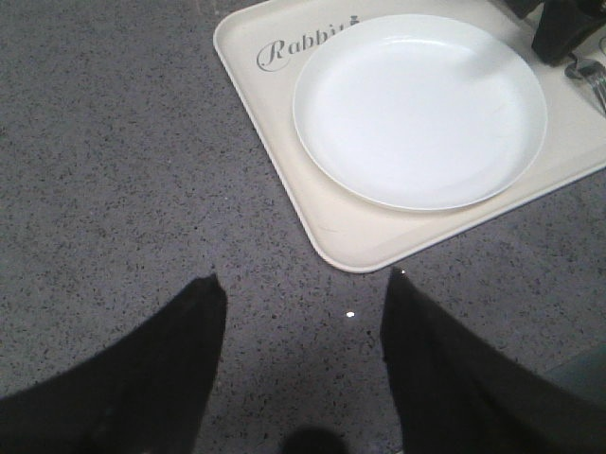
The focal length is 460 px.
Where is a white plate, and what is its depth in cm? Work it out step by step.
Location: (419, 113)
Edges: (294, 112), (545, 112)
Span in the image = 545 − 294 = 251 px
Real span ≈ 18.4 cm
Depth = focal length × real span ÷ span in the image = 460 × 18.4 ÷ 251 = 33.7 cm
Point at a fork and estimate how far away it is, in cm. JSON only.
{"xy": [590, 70], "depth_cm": 37.2}
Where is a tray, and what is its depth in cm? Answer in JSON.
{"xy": [266, 42], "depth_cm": 41.0}
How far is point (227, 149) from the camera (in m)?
0.36
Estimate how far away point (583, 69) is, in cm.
37.1
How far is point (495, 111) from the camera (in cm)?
35.8
